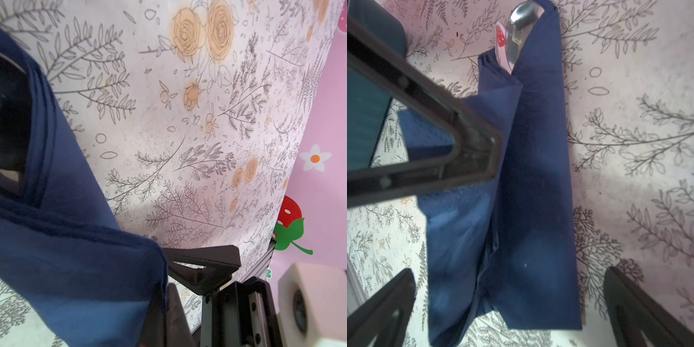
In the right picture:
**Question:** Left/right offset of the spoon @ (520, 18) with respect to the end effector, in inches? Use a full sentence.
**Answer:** The left-right offset of the spoon @ (520, 18) with respect to the end effector is 0.4 inches right.

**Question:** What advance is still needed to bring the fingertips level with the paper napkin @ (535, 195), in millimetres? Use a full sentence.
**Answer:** Projected onto the approach axis, the distance from the fingertips to the paper napkin @ (535, 195) comes to 41 millimetres.

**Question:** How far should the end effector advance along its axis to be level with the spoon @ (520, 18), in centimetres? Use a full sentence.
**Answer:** To be level with the spoon @ (520, 18), the gripper must still advance 11.3 centimetres.

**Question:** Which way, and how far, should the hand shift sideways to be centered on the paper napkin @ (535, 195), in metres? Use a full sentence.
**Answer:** To be in line with the paper napkin @ (535, 195), the fingertips should slide 0.018 metres right.

